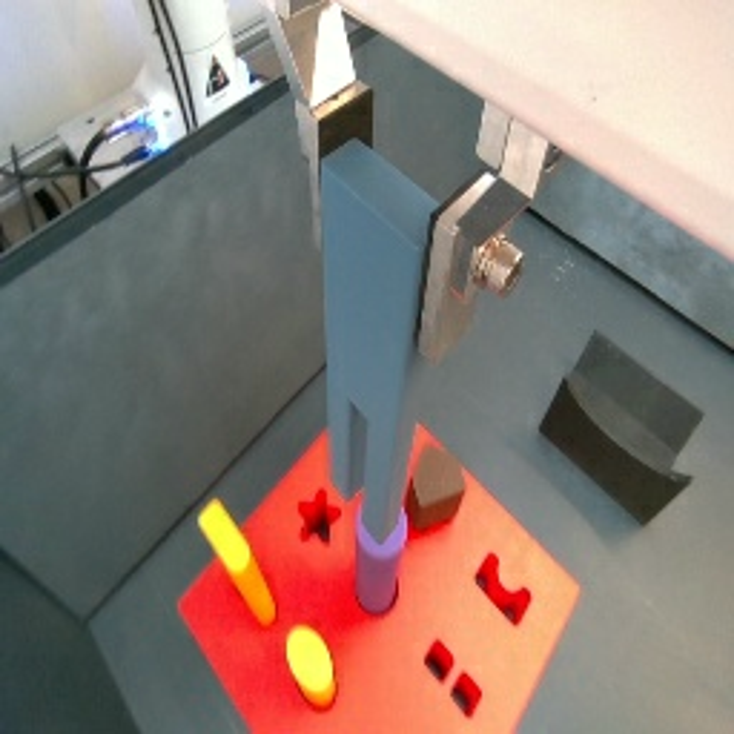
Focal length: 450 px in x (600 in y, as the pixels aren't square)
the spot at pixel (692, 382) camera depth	0.509 m
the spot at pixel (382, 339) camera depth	0.154 m
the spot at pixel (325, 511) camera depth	0.409 m
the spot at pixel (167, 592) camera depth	0.405 m
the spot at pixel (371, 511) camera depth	0.234 m
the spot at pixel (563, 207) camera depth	0.606 m
